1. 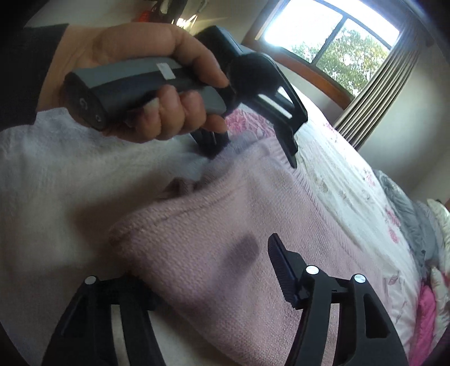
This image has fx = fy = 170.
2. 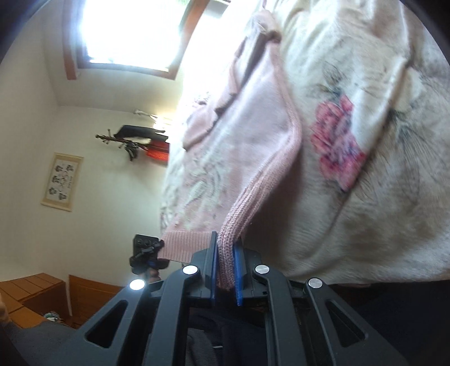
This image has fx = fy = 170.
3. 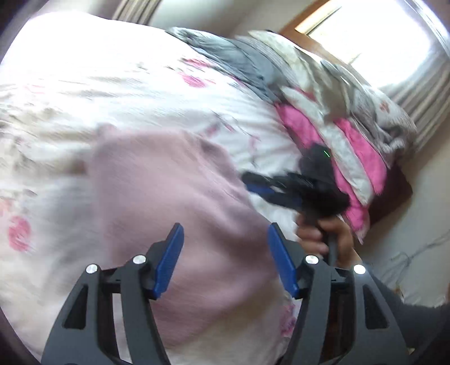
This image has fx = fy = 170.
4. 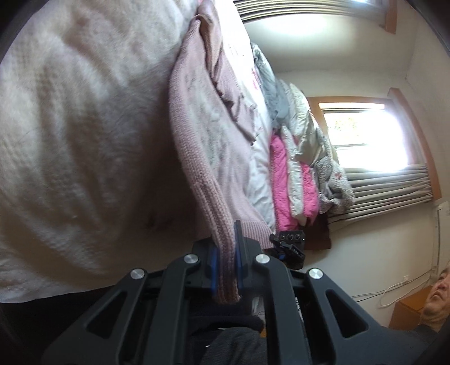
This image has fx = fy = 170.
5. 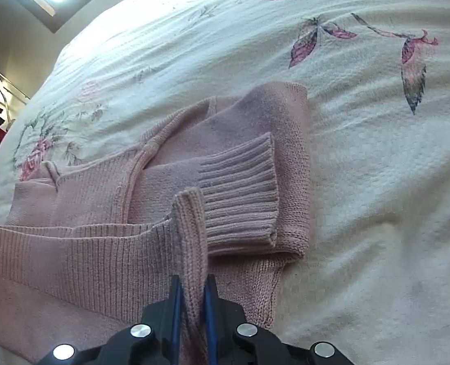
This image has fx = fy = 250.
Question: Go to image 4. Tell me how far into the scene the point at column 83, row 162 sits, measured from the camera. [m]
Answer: 0.09 m.

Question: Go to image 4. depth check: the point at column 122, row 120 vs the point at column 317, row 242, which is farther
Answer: The point at column 317, row 242.

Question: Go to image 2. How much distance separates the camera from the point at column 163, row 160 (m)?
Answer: 2.57 m.

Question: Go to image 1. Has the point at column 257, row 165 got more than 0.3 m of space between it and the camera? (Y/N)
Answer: N.

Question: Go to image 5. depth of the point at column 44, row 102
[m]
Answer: 0.56 m.

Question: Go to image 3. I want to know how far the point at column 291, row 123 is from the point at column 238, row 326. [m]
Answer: 0.80 m.

